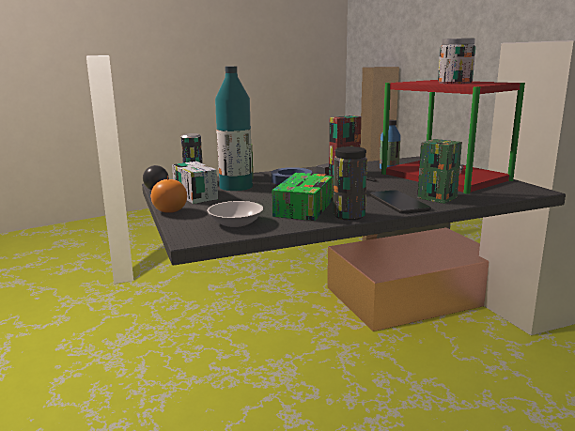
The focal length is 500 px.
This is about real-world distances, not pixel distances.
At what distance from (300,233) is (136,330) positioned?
5.623 feet

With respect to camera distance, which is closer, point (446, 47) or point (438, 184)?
point (438, 184)

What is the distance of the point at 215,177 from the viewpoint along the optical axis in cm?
118.7

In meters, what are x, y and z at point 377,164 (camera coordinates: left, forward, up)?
(-0.281, 1.557, 0.160)

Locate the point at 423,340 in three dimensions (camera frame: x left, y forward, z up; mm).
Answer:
(-627, 2321, -576)

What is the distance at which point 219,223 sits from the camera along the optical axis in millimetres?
1002

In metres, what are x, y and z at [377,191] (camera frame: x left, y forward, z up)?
(-0.228, 1.262, 0.063)

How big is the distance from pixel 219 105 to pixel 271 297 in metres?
1.68

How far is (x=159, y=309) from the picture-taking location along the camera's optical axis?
103.03 inches

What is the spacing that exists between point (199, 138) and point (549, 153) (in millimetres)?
1564

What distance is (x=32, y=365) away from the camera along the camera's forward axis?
2152 mm

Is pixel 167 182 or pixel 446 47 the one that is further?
pixel 446 47

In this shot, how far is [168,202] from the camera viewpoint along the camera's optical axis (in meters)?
1.07

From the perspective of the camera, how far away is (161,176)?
125.7cm

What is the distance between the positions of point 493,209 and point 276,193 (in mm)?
508

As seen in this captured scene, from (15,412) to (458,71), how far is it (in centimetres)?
193.3

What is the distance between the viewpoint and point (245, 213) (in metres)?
1.07

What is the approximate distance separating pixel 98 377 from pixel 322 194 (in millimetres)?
1500

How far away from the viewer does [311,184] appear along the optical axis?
1.09 m

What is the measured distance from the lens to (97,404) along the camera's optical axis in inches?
75.38
